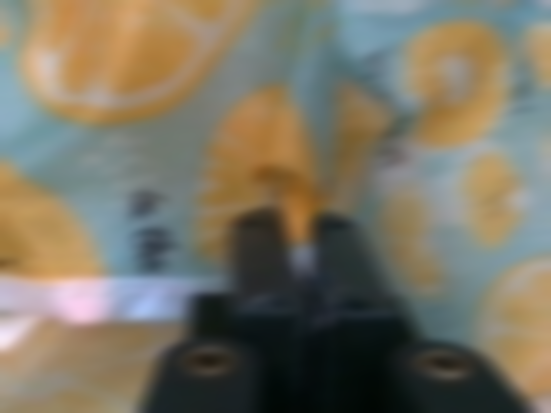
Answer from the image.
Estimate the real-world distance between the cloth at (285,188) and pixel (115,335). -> The distance separating the cloth at (285,188) and pixel (115,335) is roughly 46 mm.
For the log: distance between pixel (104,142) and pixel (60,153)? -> Pixel (104,142) and pixel (60,153) sit about 8 mm from each other.
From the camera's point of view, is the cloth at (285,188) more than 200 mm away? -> No.
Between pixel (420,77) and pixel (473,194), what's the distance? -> Pixel (420,77) and pixel (473,194) sit about 43 mm from each other.
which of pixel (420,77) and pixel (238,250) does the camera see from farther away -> In terms of distance to the camera, between pixel (420,77) and pixel (238,250) the larger belongs to pixel (420,77).
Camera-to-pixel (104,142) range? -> The depth at pixel (104,142) is 105 mm.
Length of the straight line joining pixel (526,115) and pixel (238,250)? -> Measured point to point, pixel (526,115) and pixel (238,250) are 168 mm apart.
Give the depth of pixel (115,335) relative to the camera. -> Looking through the camera, pixel (115,335) is about 119 mm away.
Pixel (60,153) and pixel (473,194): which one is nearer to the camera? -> Of pixel (60,153) and pixel (473,194), the lower depth value goes to pixel (60,153).
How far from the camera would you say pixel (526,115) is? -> The camera's distance to pixel (526,115) comes out to 225 mm.
